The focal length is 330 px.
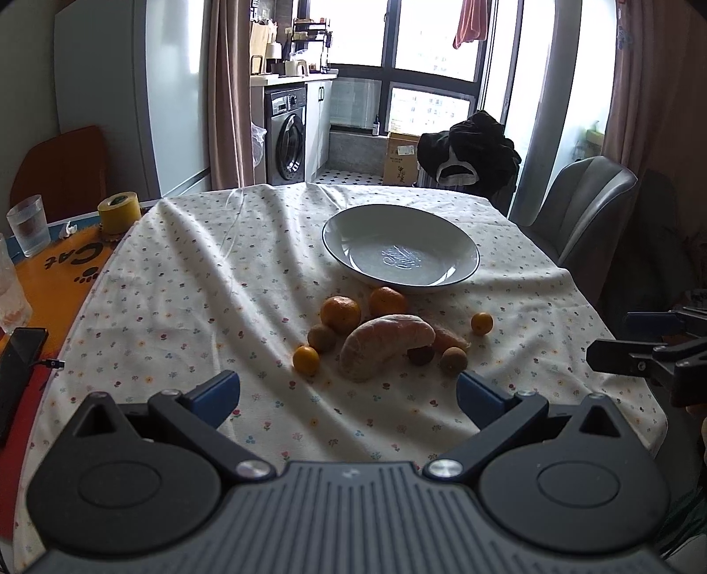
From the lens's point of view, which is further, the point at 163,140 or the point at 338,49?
the point at 338,49

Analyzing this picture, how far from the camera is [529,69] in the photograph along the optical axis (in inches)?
51.99

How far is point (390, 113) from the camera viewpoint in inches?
105.23

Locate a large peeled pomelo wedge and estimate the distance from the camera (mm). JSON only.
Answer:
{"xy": [380, 347], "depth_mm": 293}

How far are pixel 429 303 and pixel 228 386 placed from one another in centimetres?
29.9

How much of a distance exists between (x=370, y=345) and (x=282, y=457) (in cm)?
12.5

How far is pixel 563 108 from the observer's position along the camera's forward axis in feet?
3.258

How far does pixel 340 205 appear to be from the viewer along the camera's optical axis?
577 mm

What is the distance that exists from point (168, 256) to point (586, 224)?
112.2 cm

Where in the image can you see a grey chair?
(583, 208)

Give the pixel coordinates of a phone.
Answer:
(18, 358)

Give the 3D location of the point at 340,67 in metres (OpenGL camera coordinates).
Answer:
(-0.078, 2.050, -2.458)

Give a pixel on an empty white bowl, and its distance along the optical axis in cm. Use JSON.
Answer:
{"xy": [354, 250], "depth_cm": 44.4}

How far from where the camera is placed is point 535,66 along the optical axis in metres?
1.239

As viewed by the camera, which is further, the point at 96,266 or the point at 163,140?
the point at 163,140

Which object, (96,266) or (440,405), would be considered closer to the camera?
(440,405)

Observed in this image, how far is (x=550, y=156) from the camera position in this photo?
1.138 metres

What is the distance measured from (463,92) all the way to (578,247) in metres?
2.204

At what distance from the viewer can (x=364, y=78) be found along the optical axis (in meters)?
2.486

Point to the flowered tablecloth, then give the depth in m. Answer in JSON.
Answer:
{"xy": [186, 283], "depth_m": 0.377}

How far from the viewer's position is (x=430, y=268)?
431 mm

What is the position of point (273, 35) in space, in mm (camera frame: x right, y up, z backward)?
(-630, 2168, -2056)

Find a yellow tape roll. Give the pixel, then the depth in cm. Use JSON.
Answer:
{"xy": [118, 213], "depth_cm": 45.5}
